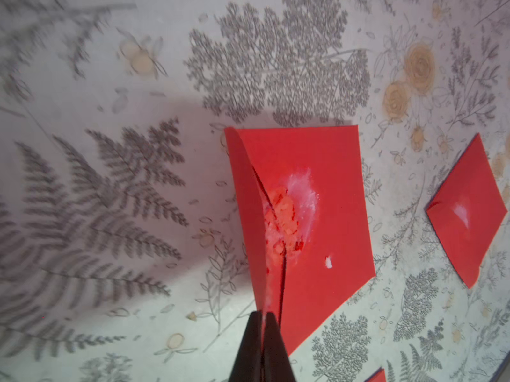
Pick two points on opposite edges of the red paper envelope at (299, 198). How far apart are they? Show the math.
Actual size ≈ 13.1 cm
Opposite edges: (291, 128), (315, 329)
Size in pixels = √((315 − 291)² + (329 − 128)²) = 202 px
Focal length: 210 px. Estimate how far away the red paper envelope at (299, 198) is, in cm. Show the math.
Depth = focal length × actual size ÷ size in pixels = 210 × 13.1 ÷ 202 = 13.6 cm
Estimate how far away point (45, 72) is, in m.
0.092
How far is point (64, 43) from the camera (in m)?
0.094
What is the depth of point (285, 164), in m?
0.127
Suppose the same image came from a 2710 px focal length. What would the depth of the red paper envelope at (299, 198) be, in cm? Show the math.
Depth = focal length × actual size ÷ size in pixels = 2710 × 13.1 ÷ 202 = 175.7 cm
